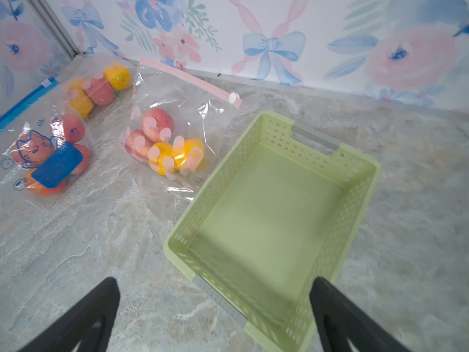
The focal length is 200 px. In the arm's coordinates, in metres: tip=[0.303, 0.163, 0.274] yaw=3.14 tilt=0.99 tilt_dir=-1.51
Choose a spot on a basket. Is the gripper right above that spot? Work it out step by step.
Basket: at (215, 189)
Spot straight below the gripper: (233, 295)
Offset right in the picture: about -0.026 m
Offset up in the picture: about 0.154 m
Picture right, in the arm's axes = (cos(yaw), sin(yaw)) = (cos(3.14), sin(3.14)) = (-1.000, 0.002)
Picture up, in the arm's axes = (-sin(yaw), cos(yaw)) = (-0.002, -1.000)
Move = offset right * picture right + offset up * picture up = -0.026 * (-1.000, 0.002) + 0.154 * (-0.002, -1.000) = (0.026, -0.154) m
Goal = tip + move = (0.303, 0.163) + (0.026, -0.154) = (0.329, 0.009) m
Length of the move = sqrt(0.026^2 + (-0.154)^2) = 0.156 m
Lined up (within 0.02 m)? 0.156 >= 0.02, so no
